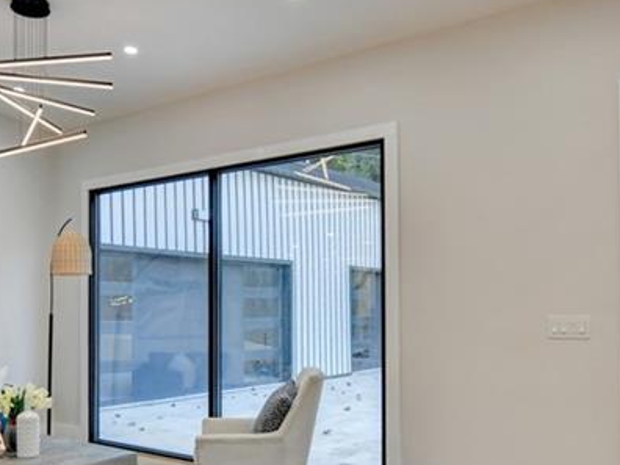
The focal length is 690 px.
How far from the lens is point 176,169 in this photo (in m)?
6.13

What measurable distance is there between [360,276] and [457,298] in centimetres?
75

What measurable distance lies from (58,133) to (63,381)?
247cm

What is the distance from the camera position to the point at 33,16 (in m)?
4.32

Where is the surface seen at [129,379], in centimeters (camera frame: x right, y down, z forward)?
(-177, 143, 644)

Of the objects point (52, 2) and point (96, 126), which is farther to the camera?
point (96, 126)

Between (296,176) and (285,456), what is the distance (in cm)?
233

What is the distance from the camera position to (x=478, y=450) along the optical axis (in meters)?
4.63

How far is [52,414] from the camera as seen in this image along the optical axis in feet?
21.6

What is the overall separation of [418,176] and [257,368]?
6.73 ft

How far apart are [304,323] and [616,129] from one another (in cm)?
241

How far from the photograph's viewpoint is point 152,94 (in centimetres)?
602

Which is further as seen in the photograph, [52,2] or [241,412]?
[241,412]

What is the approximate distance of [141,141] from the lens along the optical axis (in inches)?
251

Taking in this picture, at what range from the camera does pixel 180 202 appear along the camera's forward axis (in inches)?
248

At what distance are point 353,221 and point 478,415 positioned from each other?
5.30 ft

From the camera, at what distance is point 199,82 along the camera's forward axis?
228 inches

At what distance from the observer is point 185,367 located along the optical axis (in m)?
6.16

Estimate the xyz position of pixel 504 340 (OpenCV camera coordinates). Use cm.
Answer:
(116, 69, 464)

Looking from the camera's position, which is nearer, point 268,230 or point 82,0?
point 82,0

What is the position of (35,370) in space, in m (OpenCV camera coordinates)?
(-2.77, 1.39, 6.49)
